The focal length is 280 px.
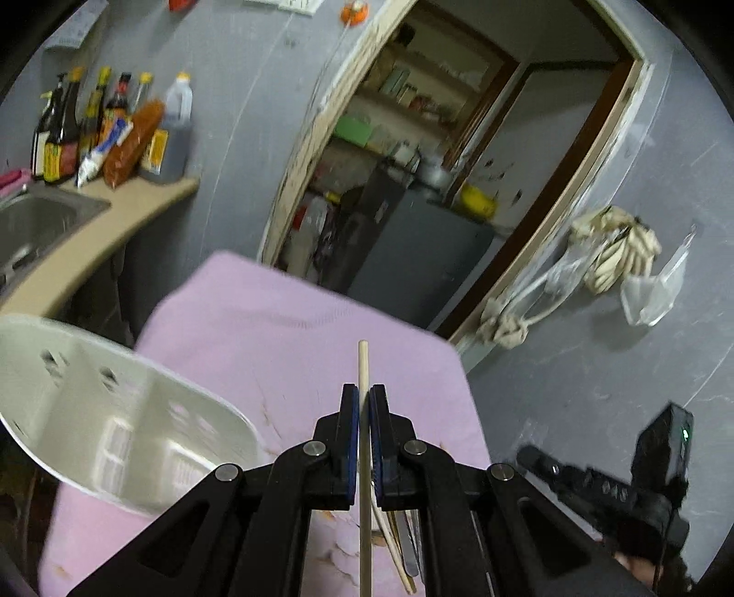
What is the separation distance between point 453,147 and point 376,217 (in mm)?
999

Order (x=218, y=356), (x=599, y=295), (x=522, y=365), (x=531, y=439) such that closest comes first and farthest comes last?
(x=218, y=356) → (x=599, y=295) → (x=531, y=439) → (x=522, y=365)

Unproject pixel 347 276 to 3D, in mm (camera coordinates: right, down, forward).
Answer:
(-72, -199, 1289)

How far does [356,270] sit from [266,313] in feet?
2.864

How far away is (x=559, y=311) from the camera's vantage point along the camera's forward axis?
28.65 inches

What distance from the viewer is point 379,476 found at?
0.228 feet

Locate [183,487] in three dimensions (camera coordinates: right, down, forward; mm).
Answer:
(-135, 126, 153)

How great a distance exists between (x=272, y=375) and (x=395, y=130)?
1.884 metres

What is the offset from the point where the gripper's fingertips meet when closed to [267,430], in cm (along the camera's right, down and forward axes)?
(-9.0, 6.9, 11.3)

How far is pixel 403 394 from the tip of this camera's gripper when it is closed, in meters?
0.255

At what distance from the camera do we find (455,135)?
154.2 centimetres

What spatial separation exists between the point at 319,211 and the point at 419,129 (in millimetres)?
936

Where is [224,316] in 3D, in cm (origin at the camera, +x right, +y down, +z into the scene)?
(-16.5, -0.5, 30.9)

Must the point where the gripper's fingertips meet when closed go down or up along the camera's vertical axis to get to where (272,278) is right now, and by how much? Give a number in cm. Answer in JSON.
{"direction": "up", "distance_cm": 9.6}

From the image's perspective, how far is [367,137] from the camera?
145.3cm

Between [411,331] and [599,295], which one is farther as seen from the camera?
[599,295]

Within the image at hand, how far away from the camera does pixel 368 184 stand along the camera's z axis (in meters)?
1.354

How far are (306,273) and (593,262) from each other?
5.045ft

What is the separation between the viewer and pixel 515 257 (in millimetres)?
804

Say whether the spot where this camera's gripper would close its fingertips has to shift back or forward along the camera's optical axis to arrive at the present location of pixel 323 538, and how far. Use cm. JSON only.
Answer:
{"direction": "forward", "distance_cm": 5.7}

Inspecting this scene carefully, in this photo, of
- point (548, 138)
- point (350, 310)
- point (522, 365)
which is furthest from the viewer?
point (548, 138)

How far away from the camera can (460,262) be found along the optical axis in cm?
119.2

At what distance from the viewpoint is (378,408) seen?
98 mm

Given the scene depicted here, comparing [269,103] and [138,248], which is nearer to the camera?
[269,103]

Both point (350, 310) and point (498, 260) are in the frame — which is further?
point (498, 260)

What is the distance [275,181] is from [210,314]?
1.360 feet

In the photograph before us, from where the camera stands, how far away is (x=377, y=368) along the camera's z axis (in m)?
0.382
